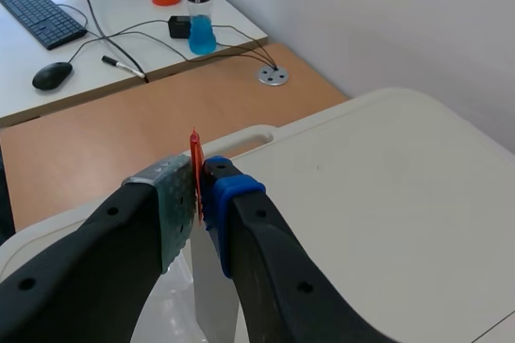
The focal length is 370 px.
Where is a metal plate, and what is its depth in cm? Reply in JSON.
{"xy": [271, 76], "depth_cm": 86.1}
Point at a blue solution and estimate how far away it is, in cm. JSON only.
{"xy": [202, 41], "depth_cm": 89.8}
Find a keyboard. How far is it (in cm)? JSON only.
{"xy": [49, 23], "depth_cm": 98.6}
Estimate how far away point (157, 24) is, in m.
0.998
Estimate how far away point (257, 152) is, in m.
0.413
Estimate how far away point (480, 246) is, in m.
0.336
